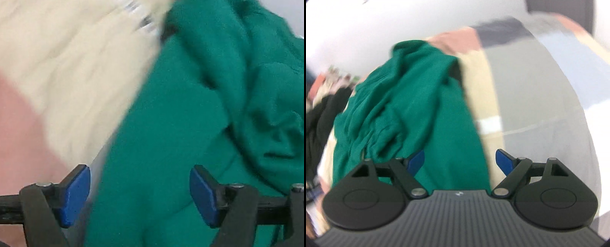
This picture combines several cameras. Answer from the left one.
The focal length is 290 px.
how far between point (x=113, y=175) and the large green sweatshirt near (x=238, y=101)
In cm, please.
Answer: Around 17.3 centimeters.
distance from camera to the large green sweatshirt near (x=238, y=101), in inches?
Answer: The depth is 12.7 inches.
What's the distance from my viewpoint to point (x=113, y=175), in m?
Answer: Roughly 0.234 meters from the viewpoint.
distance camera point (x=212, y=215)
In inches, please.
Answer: About 3.9 inches.
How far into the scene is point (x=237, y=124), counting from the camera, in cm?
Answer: Point (x=237, y=124) sits about 32.3 centimeters away.
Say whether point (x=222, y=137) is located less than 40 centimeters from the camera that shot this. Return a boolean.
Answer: true
